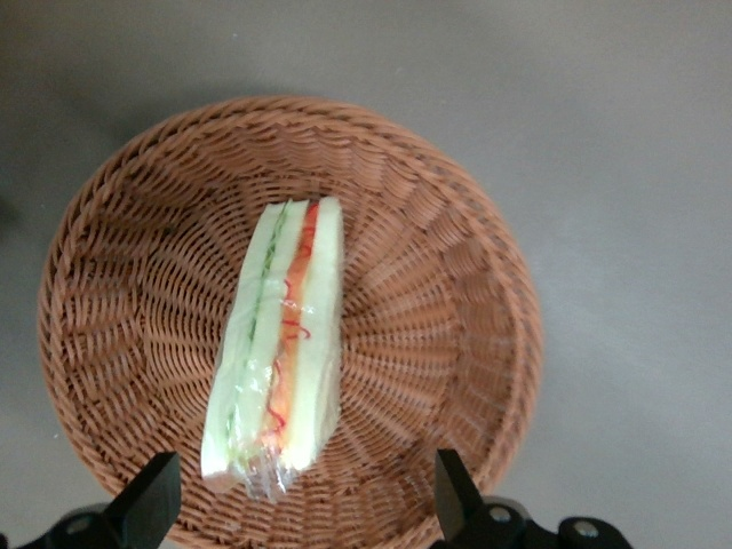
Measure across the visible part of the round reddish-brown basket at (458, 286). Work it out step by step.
Physical size ≈ 28.3 cm
Edges: (38, 322), (540, 322)
Apparent size = 540 - 38 = 502 px
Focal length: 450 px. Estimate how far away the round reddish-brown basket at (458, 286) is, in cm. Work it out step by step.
Distance from the camera = focal length * physical size / apparent size = 450 * 28.3 / 502 = 25.4 cm
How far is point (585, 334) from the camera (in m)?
0.306
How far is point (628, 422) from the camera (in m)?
0.316
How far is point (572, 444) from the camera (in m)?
0.320
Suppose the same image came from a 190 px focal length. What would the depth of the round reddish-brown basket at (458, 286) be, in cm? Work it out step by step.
Distance from the camera = focal length * physical size / apparent size = 190 * 28.3 / 502 = 10.7 cm
